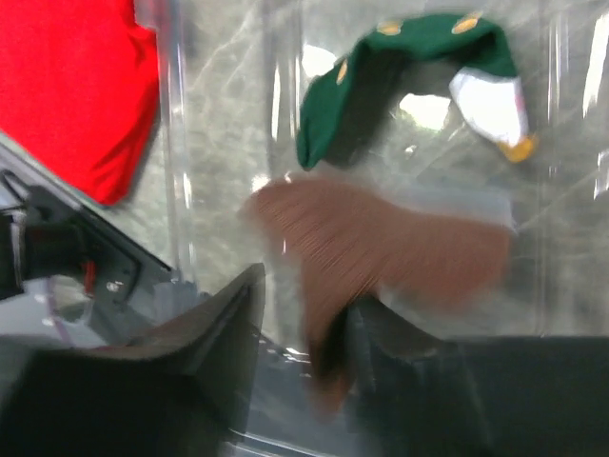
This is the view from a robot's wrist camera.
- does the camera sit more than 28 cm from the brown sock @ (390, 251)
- no
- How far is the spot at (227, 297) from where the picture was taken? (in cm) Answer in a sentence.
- The z-distance from the camera to the spot at (227, 297) is 10.5 cm.
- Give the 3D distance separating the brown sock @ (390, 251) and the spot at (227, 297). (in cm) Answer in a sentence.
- The brown sock @ (390, 251) and the spot at (227, 297) are 6.9 cm apart.
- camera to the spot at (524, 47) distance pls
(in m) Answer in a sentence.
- From the viewpoint of this photo, the spot at (524, 47) is 0.247 m away.
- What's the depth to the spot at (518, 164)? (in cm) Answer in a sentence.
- From the viewpoint of this photo, the spot at (518, 164) is 25.5 cm away.
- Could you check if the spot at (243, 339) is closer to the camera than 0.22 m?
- yes
